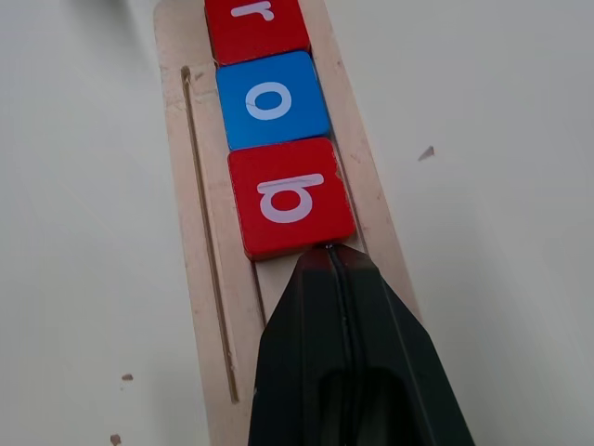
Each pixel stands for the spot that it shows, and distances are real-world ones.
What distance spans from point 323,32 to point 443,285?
86 mm

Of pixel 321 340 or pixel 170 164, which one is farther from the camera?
pixel 170 164

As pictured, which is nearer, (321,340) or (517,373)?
(321,340)

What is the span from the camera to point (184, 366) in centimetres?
9.7

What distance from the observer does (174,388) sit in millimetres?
96

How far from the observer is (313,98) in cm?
10.5

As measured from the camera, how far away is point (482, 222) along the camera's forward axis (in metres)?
0.106

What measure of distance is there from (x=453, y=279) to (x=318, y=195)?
0.147 feet

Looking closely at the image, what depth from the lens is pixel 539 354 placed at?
9.6 centimetres

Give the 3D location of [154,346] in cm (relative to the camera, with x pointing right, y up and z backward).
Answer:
(-3.7, -3.4, -9.9)

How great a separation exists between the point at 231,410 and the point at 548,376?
8.1 centimetres

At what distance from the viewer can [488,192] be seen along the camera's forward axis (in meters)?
0.108

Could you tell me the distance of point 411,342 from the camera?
0.064 metres

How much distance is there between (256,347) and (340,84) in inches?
3.15

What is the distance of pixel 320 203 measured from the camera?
96 mm

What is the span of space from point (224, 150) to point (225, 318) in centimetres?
4.7

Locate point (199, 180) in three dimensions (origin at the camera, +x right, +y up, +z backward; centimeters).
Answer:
(-2.7, 1.2, -10.6)

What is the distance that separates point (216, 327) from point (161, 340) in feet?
0.060

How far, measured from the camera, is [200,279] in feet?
0.321

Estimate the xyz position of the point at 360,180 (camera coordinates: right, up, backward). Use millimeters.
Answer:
(19, 12, -103)

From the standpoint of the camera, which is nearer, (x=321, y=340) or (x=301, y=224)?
(x=321, y=340)
